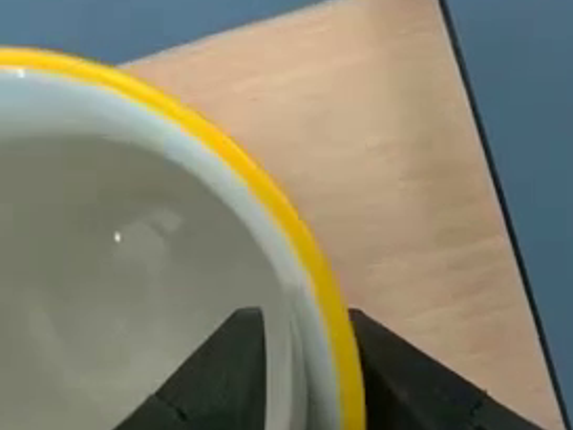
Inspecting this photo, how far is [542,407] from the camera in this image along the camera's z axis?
181 mm

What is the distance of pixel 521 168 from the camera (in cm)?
22.0

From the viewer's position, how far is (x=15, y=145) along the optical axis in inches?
4.37

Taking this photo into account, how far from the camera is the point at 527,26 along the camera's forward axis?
0.220 m

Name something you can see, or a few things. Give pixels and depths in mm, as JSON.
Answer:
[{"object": "wooden shelf", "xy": [401, 149], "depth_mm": 178}]

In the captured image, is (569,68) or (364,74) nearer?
(364,74)

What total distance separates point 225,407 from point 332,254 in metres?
0.109

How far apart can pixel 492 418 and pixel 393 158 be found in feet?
0.374

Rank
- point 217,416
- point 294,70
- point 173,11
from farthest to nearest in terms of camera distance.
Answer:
point 173,11 > point 294,70 > point 217,416

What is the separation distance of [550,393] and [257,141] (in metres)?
0.100

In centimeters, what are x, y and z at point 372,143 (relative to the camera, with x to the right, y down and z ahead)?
(2.2, -1.8, 17.8)

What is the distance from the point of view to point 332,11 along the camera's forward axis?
0.578ft

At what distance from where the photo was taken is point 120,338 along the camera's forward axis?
0.548 ft

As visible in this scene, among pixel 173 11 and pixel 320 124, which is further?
pixel 173 11

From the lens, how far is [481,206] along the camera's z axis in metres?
0.180

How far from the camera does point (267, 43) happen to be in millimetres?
175

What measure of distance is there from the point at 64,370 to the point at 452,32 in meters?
0.130

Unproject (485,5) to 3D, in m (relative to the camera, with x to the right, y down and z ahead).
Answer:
(0.062, -0.066, 0.219)
